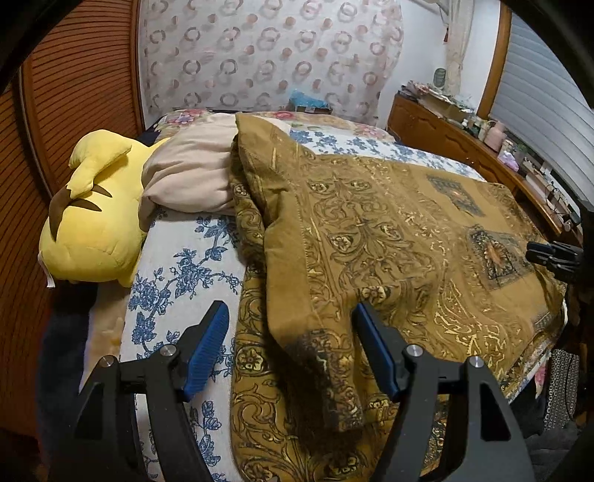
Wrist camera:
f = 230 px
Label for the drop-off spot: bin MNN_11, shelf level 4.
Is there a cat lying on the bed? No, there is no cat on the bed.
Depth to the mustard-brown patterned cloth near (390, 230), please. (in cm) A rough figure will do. approx. 19 cm
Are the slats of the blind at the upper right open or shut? Shut
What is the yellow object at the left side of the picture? It is a yellow plush toy.
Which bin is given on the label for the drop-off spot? The label gives bin MNN_11.
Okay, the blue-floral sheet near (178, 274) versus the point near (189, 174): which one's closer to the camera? the blue-floral sheet
